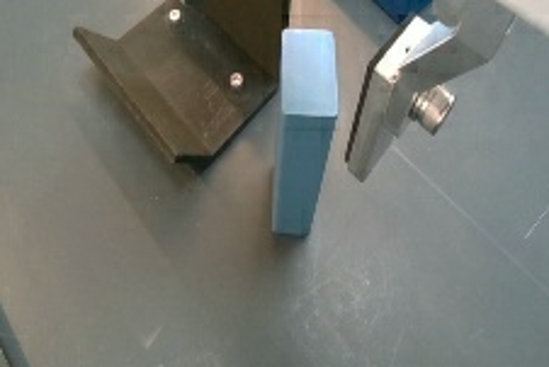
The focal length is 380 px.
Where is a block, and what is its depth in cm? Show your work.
Pixel: (309, 83)
Opposite edges: (277, 130), (330, 133)
Apparent size = √((330 - 277)² + (133 - 130)²) = 53 px
True size ≈ 2.5 cm
Distance from the camera = focal length × true size / apparent size = 380 × 2.5 / 53 = 17.9 cm
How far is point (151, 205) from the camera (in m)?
0.26
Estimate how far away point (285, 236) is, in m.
0.25
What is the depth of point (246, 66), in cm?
30.3
